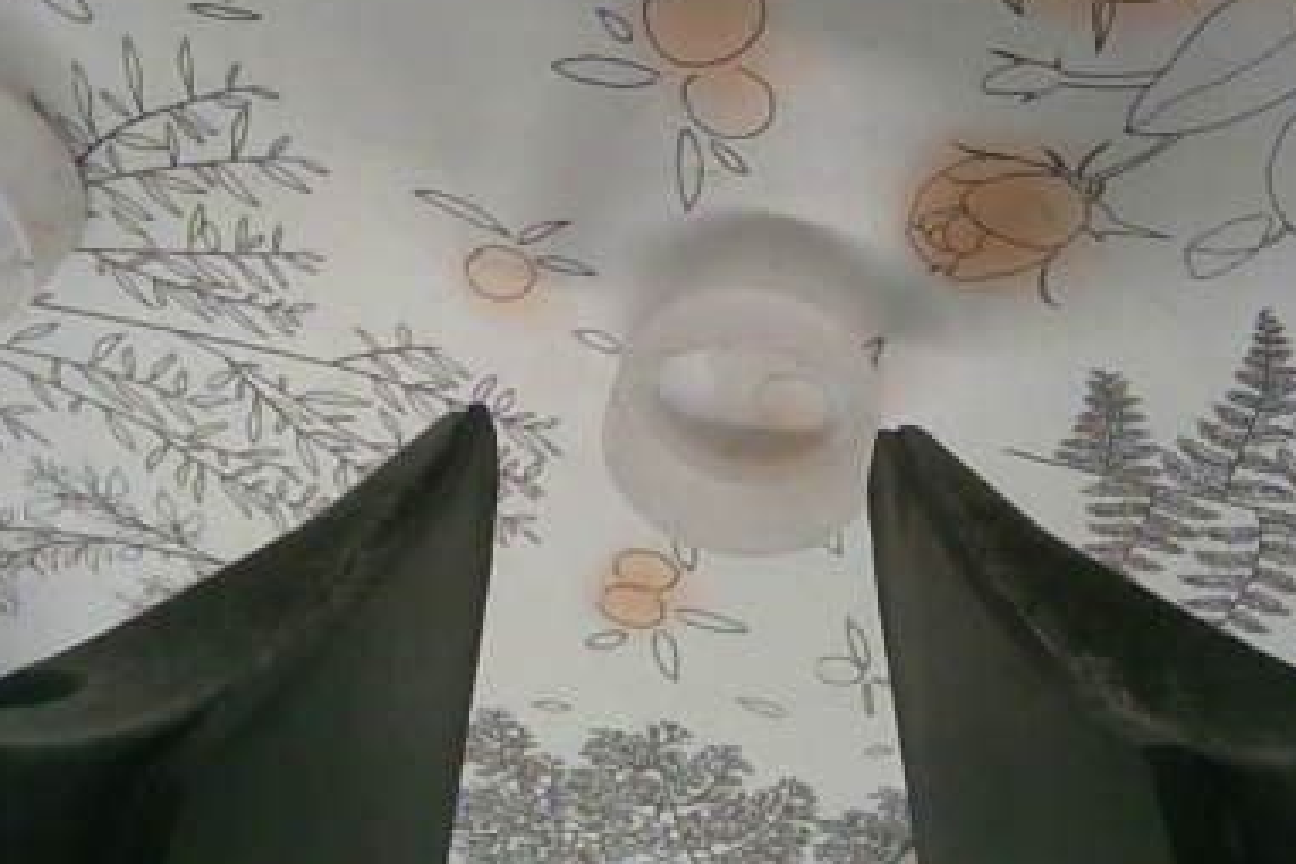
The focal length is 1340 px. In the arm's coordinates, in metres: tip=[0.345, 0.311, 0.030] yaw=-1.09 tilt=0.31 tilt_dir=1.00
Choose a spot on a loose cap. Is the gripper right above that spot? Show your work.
Loose cap: at (739, 413)
Where the gripper would land: (698, 365)
Error right in the image: about 0.004 m
Error up in the image: about -0.009 m
Image right, in the arm's axes = (cos(yaw), sin(yaw)) = (cos(-1.09), sin(-1.09)) = (0.462, -0.887)
Image up, in the arm's axes = (-sin(yaw), cos(yaw)) = (0.887, 0.462)
Move = error right * image right + error up * image up = 0.004 * (0.462, -0.887) + (-0.009) * (0.887, 0.462) = (-0.006, -0.008) m
New position = tip + move = (0.345, 0.311) + (-0.006, -0.008) = (0.339, 0.303) m
Distance to move = sqrt((-0.006)^2 + (-0.008)^2) = 0.010 m
Lined up (within 0.02 m)? 0.010 < 0.02, so yes
